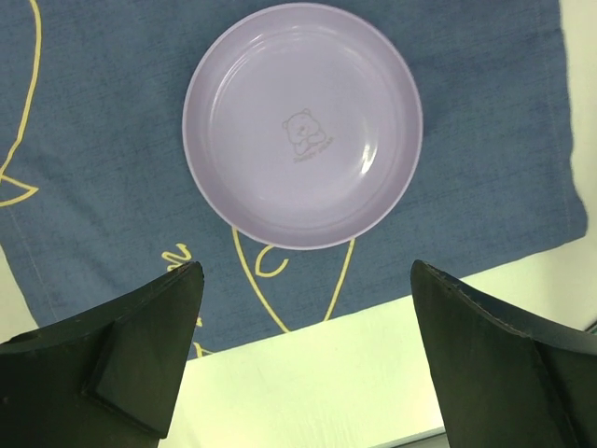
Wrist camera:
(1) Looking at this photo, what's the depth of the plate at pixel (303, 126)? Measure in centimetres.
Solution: 32.3 cm
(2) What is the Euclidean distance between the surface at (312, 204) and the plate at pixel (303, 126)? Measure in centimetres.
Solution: 7.0 cm
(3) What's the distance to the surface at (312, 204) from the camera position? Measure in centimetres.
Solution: 33.5 cm
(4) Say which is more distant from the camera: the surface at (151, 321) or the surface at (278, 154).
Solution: The surface at (278, 154)
